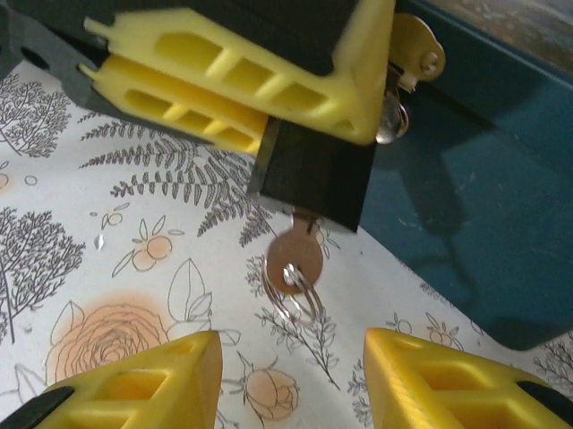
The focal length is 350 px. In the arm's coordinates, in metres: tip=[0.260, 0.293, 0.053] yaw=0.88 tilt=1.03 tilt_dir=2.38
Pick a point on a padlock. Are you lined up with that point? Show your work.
Padlock: at (313, 174)
Where the gripper would land, going straight down: (280, 373)
Error right in the picture ≈ 0.001 m
Error up in the picture ≈ 0.030 m
Picture right, in the arm's axes = (cos(yaw), sin(yaw)) = (cos(0.88), sin(0.88)) = (0.637, 0.771)
Picture up, in the arm's axes = (-sin(yaw), cos(yaw)) = (-0.771, 0.637)
Move = error right × picture right + error up × picture up = 0.001 × (0.637, 0.771) + 0.030 × (-0.771, 0.637) = (-0.022, 0.020) m
Target = tip + move = (0.260, 0.293) + (-0.022, 0.020) = (0.238, 0.313) m
Length of the move = √((-0.022)² + 0.020²) = 0.030 m
Lined up (within 0.02 m)? 0.030 ≥ 0.02, so no
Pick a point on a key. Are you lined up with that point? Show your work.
Key: at (294, 259)
Where the gripper would land, going straight down: (280, 373)
Error right in the picture ≈ -0.002 m
Error up in the picture ≈ 0.015 m
Picture right, in the arm's axes = (cos(yaw), sin(yaw)) = (cos(0.88), sin(0.88)) = (0.637, 0.771)
Picture up, in the arm's axes = (-sin(yaw), cos(yaw)) = (-0.771, 0.637)
Move = error right × picture right + error up × picture up = -0.002 × (0.637, 0.771) + 0.015 × (-0.771, 0.637) = (-0.013, 0.008) m
Target = tip + move = (0.260, 0.293) + (-0.013, 0.008) = (0.247, 0.301) m
Length of the move = √((-0.013)² + 0.008²) = 0.015 m
Lined up (within 0.02 m)? 0.015 < 0.02, so yes
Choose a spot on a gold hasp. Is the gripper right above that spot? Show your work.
Gold hasp: at (412, 49)
Where the gripper would land, going straight down: (280, 373)
Error right in the picture ≈ 0.024 m
Error up in the picture ≈ 0.057 m
Picture right, in the arm's axes = (cos(yaw), sin(yaw)) = (cos(0.88), sin(0.88)) = (0.637, 0.771)
Picture up, in the arm's axes = (-sin(yaw), cos(yaw)) = (-0.771, 0.637)
Move = error right × picture right + error up × picture up = 0.024 × (0.637, 0.771) + 0.057 × (-0.771, 0.637) = (-0.029, 0.055) m
Target = tip + move = (0.260, 0.293) + (-0.029, 0.055) = (0.231, 0.348) m
Length of the move = √((-0.029)² + 0.055²) = 0.062 m
Lined up (within 0.02 m)? 0.062 ≥ 0.02, so no
